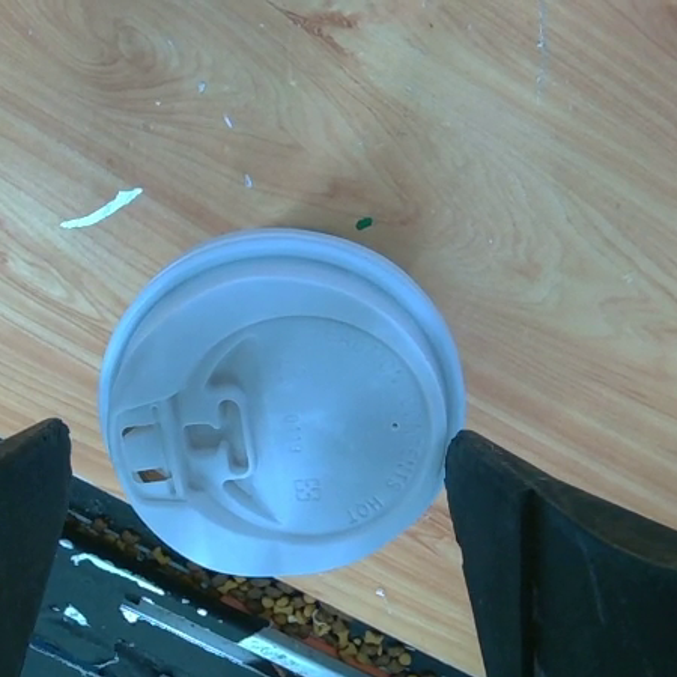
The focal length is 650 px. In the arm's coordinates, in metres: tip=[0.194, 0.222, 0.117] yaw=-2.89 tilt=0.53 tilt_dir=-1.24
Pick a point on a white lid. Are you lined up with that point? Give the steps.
White lid: at (282, 390)
Going straight down, the gripper lands at: (257, 431)
Gap right in the image ≈ 0.006 m
Gap up in the image ≈ 0.011 m
Image right, in the arm's axes = (cos(yaw), sin(yaw)) = (cos(-2.89), sin(-2.89)) = (-0.969, -0.249)
Image up, in the arm's axes = (-sin(yaw), cos(yaw)) = (0.249, -0.969)
Move = gap right · image right + gap up · image up = 0.006 · (-0.969, -0.249) + 0.011 · (0.249, -0.969) = (-0.003, -0.012) m
Goal = tip + move = (0.194, 0.222) + (-0.003, -0.012) = (0.191, 0.210) m
Length of the move = √((-0.003)² + (-0.012)²) = 0.012 m
Lined up (within 0.02 m)? 0.012 < 0.02, so yes
